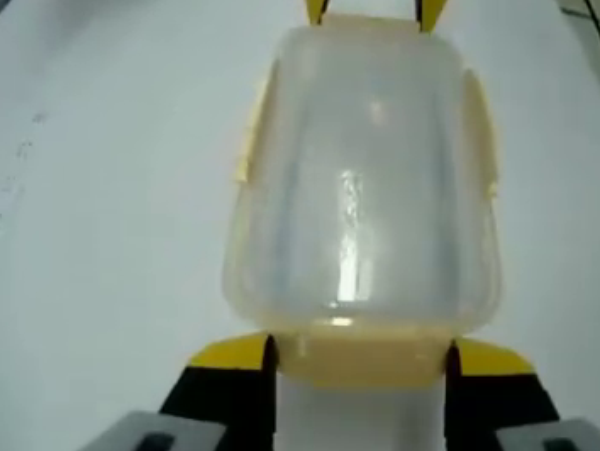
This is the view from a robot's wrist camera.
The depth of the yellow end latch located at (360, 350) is 11.6 cm.
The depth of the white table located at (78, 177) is 27.7 cm.
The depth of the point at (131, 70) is 32.2 cm.
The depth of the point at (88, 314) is 22.8 cm.
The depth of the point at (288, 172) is 21.0 cm.
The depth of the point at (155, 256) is 23.7 cm.
